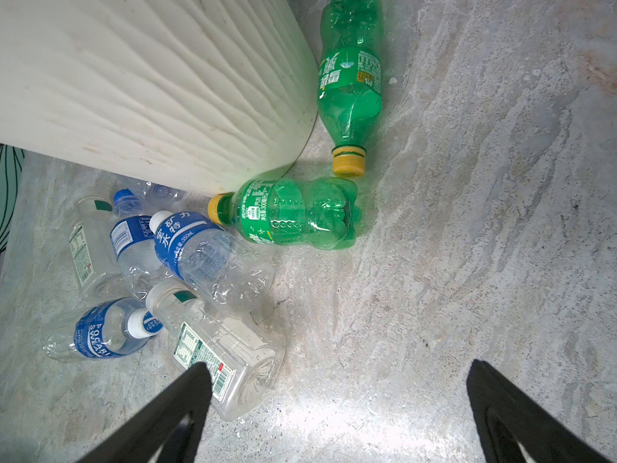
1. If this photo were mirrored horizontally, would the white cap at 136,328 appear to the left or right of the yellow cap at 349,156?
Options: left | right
right
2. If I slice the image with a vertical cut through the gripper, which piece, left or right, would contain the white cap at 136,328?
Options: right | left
left
